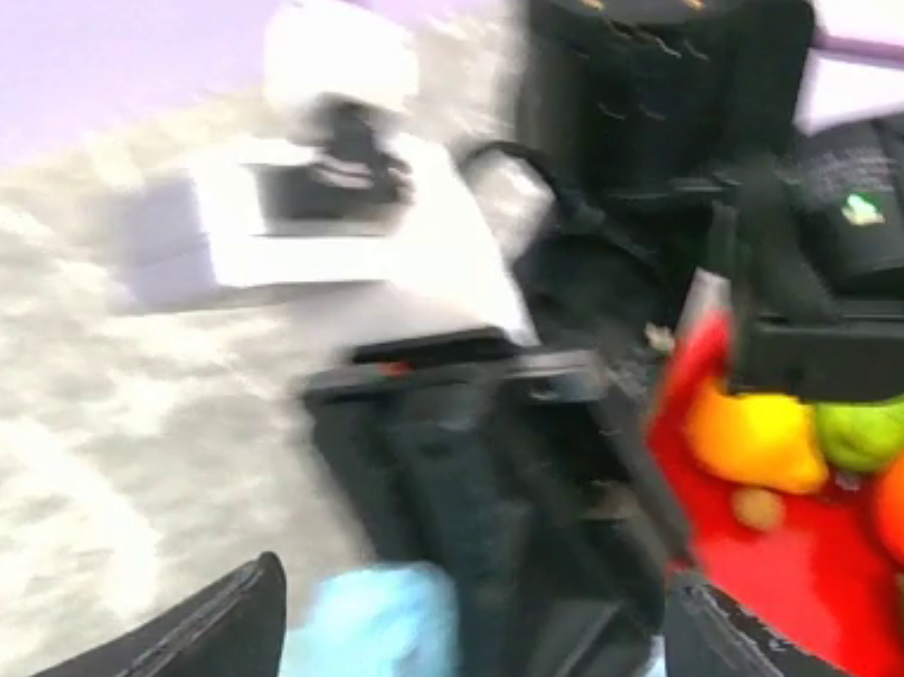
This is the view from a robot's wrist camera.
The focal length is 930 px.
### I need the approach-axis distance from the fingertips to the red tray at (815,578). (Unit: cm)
21.9 centimetres.

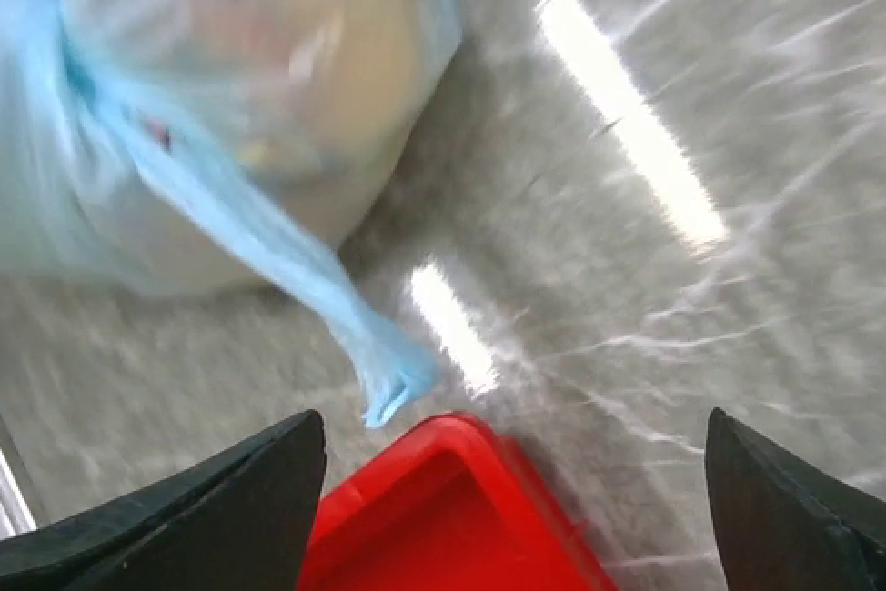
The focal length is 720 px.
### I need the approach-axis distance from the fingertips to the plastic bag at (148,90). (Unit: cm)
15.3 centimetres.

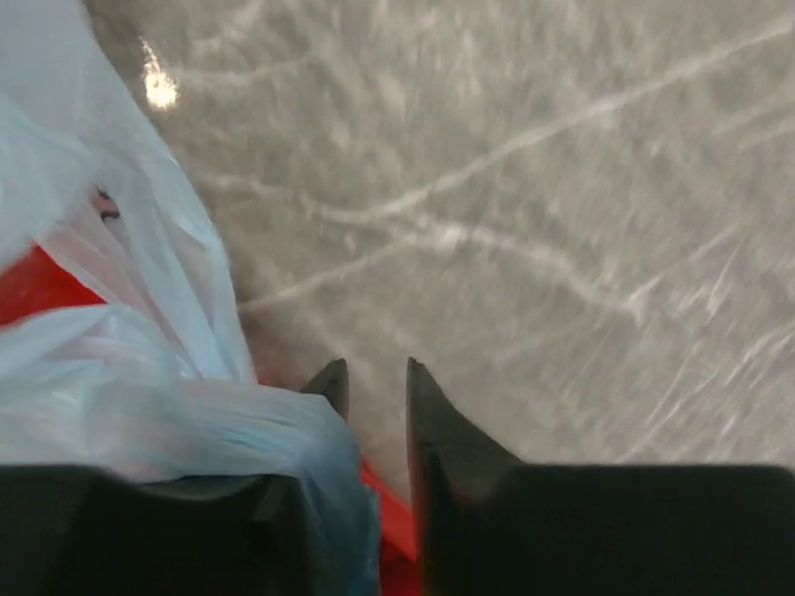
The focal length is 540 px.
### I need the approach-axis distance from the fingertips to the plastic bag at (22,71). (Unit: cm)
12.0 centimetres.

